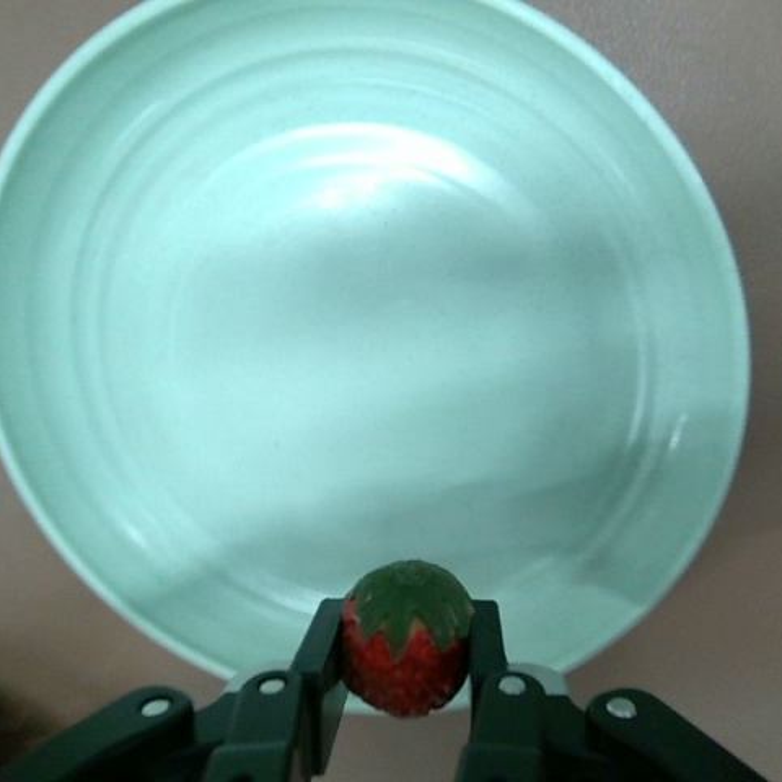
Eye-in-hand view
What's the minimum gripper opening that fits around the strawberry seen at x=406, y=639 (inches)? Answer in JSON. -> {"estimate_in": 1.1}
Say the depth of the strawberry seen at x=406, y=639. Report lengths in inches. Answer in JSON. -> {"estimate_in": 5.3}
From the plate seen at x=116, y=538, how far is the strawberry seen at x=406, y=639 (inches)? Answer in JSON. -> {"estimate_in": 4.1}
